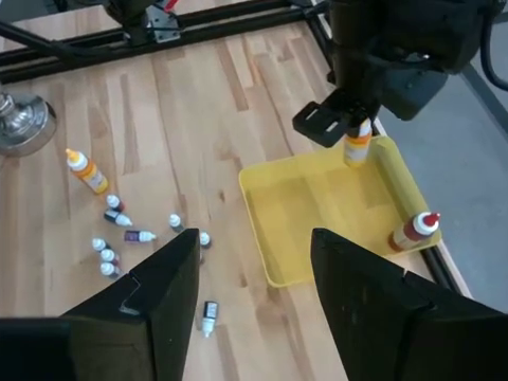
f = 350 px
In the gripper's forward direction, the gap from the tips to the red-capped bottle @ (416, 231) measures 317 mm.
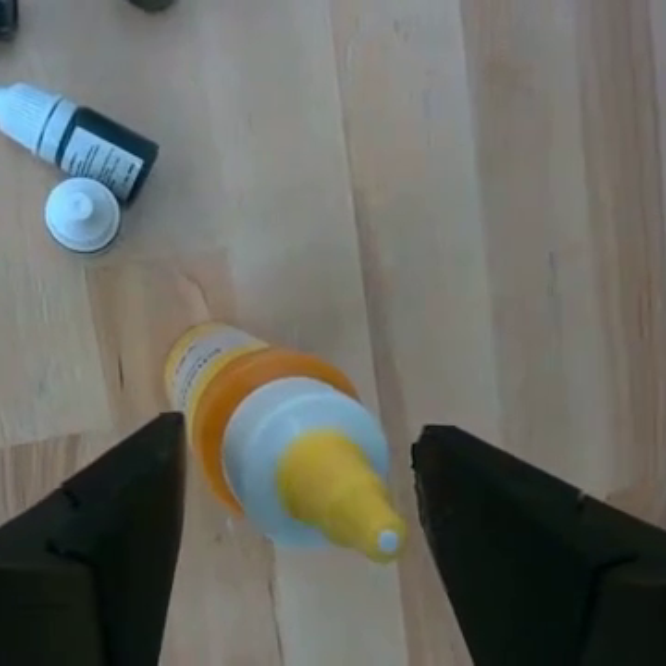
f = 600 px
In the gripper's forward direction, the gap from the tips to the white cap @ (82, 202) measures 44 mm.
